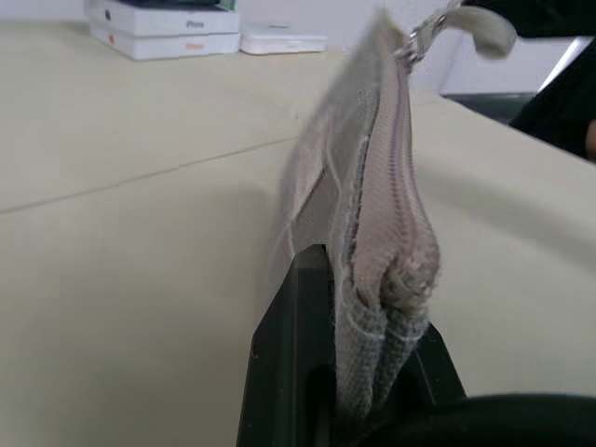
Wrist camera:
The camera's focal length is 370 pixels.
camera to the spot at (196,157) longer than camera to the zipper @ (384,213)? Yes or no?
Yes.
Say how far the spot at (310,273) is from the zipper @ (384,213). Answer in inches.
Roughly 0.7 in.
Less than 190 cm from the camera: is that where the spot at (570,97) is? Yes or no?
Yes.
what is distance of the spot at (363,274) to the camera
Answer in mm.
Roughly 58 mm.
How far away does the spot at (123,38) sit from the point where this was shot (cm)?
Roughly 41.5 cm.
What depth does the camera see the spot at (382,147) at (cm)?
Roughly 8.0 cm.
